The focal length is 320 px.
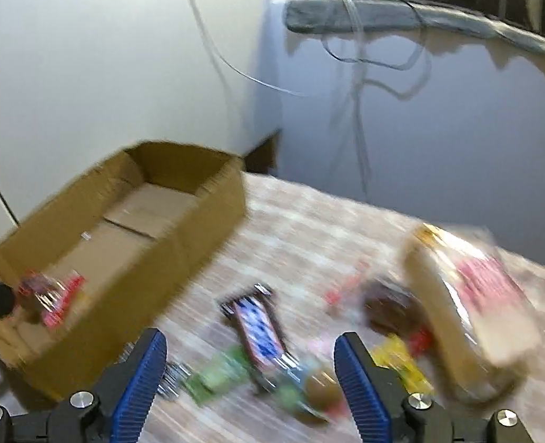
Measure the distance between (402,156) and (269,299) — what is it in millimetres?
572

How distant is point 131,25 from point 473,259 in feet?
1.61

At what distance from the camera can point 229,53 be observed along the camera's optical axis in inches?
22.54

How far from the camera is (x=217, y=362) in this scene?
0.21 meters

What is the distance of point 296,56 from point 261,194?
1.546 feet

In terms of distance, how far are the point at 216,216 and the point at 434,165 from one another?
0.56 meters

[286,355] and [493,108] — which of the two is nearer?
[286,355]

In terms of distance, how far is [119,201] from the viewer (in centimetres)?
36.5

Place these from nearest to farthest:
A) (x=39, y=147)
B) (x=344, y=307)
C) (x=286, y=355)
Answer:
(x=286, y=355), (x=344, y=307), (x=39, y=147)

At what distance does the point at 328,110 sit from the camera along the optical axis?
71.5 centimetres

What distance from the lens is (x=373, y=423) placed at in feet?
0.23

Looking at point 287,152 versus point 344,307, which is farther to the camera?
point 287,152

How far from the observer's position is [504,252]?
10.29 inches

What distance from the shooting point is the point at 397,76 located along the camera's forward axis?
0.58 m

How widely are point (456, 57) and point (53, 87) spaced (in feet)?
2.15

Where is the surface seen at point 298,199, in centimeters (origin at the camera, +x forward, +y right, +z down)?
(34.4, 2.8, -2.3)

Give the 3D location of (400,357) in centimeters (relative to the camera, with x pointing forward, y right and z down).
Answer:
(18.9, 8.6, 8.6)

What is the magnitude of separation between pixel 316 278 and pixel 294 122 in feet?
1.97

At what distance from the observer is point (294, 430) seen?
168 millimetres

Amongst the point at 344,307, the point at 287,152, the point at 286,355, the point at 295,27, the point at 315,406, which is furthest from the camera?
the point at 287,152

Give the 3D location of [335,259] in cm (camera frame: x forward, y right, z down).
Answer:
(27.6, 5.4, 3.2)

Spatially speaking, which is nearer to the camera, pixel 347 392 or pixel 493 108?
pixel 347 392

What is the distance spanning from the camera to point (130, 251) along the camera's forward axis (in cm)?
30.1
